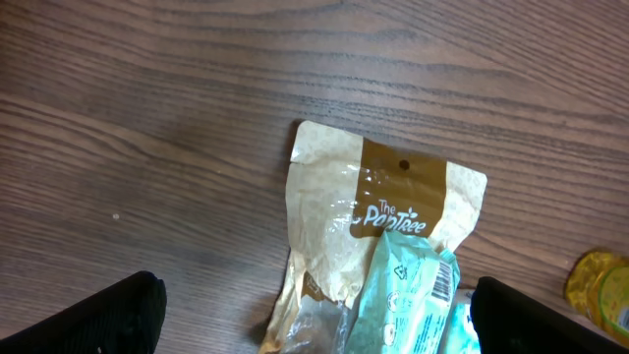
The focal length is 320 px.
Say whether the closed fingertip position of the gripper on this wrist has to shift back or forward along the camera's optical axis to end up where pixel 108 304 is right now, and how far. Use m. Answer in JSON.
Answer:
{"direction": "back", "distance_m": 0.021}

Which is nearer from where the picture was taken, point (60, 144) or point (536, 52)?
point (60, 144)

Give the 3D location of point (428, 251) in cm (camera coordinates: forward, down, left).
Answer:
(21.6, 5.0, -7.7)

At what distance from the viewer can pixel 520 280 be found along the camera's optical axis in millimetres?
271

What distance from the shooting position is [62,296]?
224 millimetres

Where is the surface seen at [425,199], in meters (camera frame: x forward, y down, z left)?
(0.215, 0.014, -0.074)

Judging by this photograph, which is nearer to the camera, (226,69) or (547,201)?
(226,69)

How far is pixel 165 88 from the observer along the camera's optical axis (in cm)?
20.3

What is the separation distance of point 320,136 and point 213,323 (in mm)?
164

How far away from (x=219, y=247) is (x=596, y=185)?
305 mm

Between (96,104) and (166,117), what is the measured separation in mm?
42

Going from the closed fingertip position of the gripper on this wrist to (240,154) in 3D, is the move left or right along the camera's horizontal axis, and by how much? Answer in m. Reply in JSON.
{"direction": "left", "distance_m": 0.050}

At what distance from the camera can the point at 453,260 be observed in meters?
0.227

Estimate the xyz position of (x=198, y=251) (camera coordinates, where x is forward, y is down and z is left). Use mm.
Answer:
(229, 52, 85)

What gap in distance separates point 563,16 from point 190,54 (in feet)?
0.857

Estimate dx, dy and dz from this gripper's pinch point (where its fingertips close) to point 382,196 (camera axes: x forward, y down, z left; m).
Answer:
(0.108, -0.022, -0.044)

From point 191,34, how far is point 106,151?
0.306ft

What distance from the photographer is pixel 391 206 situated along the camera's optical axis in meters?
0.205

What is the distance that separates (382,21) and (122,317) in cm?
21.4

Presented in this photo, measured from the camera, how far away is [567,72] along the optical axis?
0.236 metres

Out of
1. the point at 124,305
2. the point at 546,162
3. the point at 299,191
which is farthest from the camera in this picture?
the point at 546,162

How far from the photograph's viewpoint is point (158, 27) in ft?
0.640

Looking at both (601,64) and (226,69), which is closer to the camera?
(226,69)

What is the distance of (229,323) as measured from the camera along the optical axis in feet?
0.800

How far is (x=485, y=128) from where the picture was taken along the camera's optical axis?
0.237 m

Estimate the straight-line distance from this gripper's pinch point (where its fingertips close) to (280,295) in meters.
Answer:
0.159

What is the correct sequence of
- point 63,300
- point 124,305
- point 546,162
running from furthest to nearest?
point 546,162, point 63,300, point 124,305
